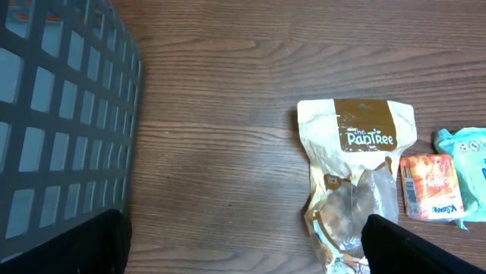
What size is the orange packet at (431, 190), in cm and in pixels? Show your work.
True span ~ 7.6 cm
Edges: (427, 155), (436, 220)
Apparent span = sqrt((436 - 427)**2 + (220 - 155)**2) = 66 px
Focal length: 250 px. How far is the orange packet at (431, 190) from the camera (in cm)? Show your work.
Depth = focal length * true span / apparent span = 250 * 7.6 / 66 = 28.8 cm
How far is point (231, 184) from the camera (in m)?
0.32
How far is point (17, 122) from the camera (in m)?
0.13
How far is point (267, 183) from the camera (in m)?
0.32
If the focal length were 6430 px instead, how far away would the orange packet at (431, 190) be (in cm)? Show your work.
Depth = focal length * true span / apparent span = 6430 * 7.6 / 66 = 740.4 cm
